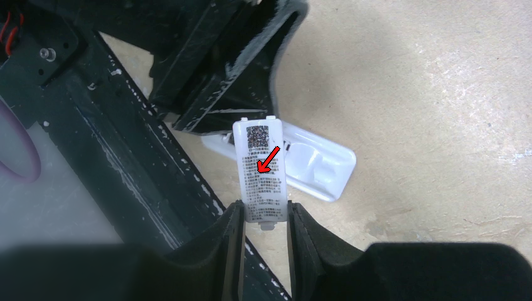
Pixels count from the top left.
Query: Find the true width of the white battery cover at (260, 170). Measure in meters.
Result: 0.02 meters
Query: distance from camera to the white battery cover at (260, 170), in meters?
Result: 0.14 meters
